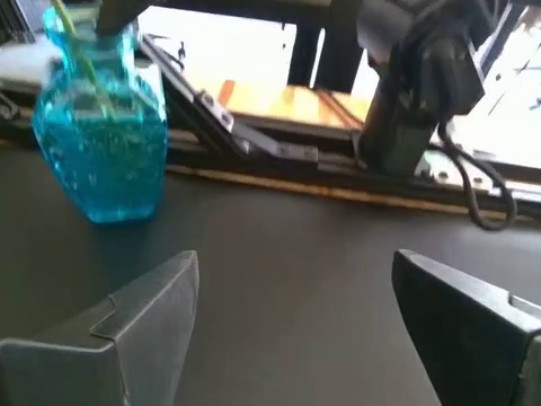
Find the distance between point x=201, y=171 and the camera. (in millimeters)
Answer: 309
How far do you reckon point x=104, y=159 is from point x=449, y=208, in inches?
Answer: 11
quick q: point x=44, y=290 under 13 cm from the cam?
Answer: No
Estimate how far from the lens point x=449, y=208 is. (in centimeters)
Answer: 31
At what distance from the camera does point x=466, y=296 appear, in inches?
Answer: 3
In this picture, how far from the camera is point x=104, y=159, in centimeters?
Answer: 21
